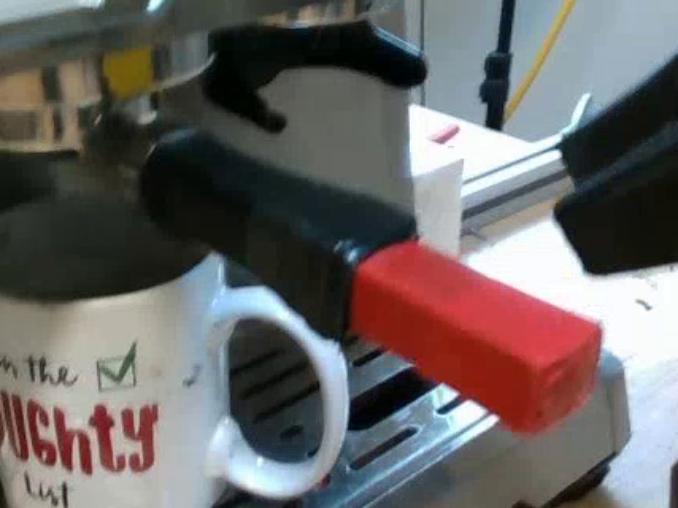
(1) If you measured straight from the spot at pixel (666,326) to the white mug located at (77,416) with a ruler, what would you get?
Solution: 38.0 cm
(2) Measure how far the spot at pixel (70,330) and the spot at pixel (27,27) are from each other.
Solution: 9.8 cm
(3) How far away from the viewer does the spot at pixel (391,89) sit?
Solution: 42.0 cm
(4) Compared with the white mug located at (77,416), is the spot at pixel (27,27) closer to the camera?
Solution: yes
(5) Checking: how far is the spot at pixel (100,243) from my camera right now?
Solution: 30.3 cm
